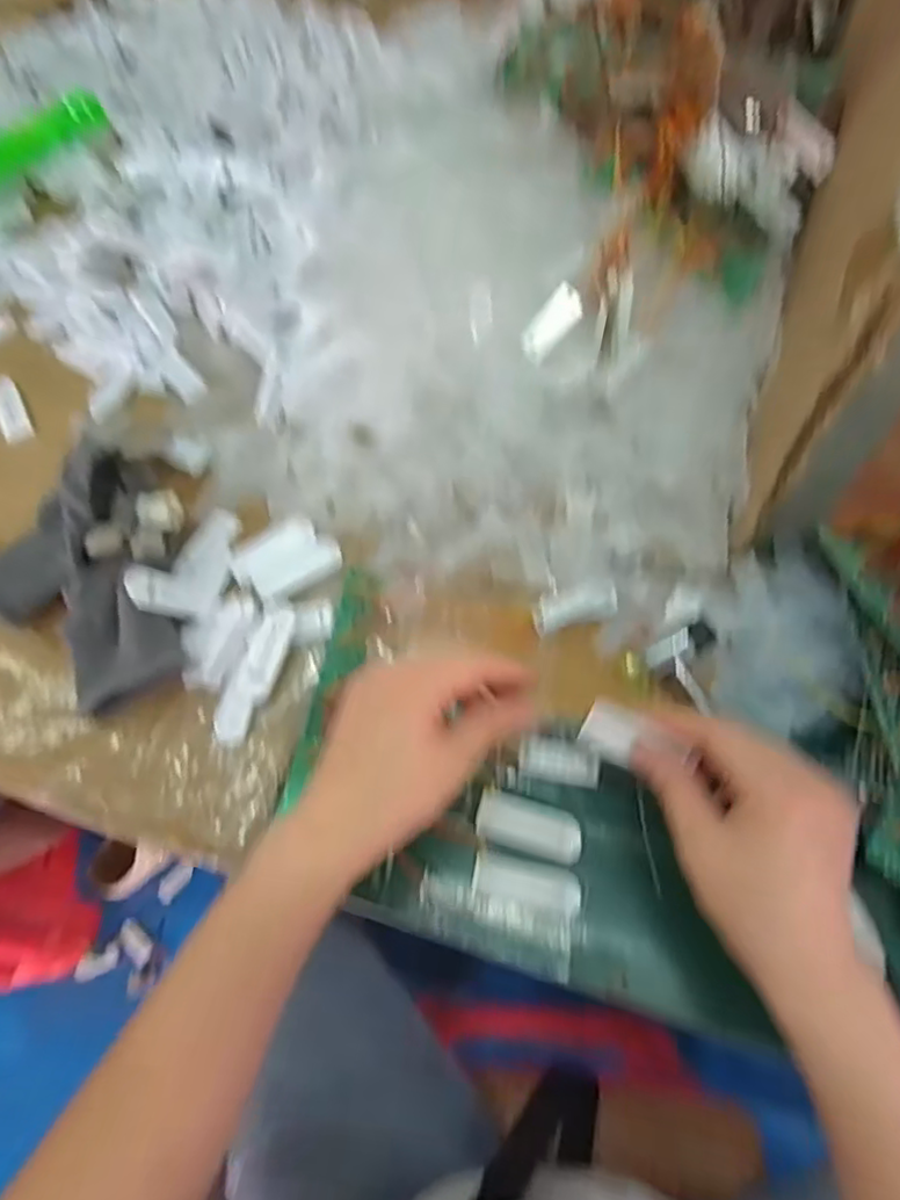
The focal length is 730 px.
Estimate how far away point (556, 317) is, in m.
0.49
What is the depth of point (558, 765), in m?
0.43
